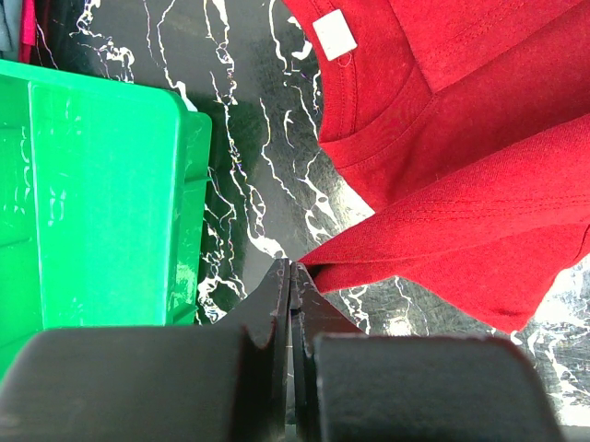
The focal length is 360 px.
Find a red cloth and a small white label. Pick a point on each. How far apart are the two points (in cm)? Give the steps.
Red cloth: at (455, 126), depth ≈ 22.8 cm
Small white label: at (336, 40), depth ≈ 23.7 cm
Offset across the image ≈ 9.6 cm
Depth offset = 23.7 − 22.8 = 0.9 cm
Straight-line distance = √(offset across the image² + depth offset²) = √(9.6² + 0.9²) = 9.6 cm
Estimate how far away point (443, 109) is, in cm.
22.9
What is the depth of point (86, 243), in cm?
38.9
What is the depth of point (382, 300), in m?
0.276
